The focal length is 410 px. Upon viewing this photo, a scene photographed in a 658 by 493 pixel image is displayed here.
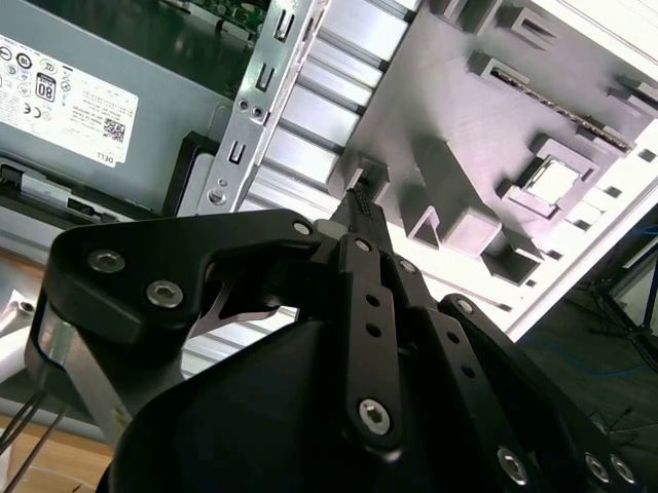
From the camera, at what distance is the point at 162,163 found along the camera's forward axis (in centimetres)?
21.1

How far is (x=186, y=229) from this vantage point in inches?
3.77

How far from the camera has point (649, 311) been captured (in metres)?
1.131

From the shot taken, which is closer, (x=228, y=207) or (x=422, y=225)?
(x=228, y=207)

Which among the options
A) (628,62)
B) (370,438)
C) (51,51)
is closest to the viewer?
(370,438)

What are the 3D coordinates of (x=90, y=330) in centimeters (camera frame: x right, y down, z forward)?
(-4.3, 1.6, 7.4)

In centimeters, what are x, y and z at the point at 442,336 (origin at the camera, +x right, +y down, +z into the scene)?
(2.7, 2.2, 9.4)

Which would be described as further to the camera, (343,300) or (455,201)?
(455,201)

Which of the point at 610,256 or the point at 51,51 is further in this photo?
the point at 610,256

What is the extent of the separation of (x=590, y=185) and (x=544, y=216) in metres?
0.048

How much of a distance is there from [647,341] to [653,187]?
97.9 cm

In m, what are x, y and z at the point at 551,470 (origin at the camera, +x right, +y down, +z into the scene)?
(0.045, 0.045, 0.080)

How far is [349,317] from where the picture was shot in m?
0.085

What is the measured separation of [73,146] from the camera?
20.8 cm

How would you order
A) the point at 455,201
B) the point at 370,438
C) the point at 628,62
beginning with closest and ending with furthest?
1. the point at 370,438
2. the point at 455,201
3. the point at 628,62

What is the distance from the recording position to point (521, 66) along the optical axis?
12.56 inches

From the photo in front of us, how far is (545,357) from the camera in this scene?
1687mm

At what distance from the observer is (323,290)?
0.113 metres

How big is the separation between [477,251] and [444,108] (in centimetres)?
15.0

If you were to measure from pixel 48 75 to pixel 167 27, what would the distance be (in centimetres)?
13.7

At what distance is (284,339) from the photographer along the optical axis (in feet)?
0.273

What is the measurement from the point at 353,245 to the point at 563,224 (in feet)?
1.182
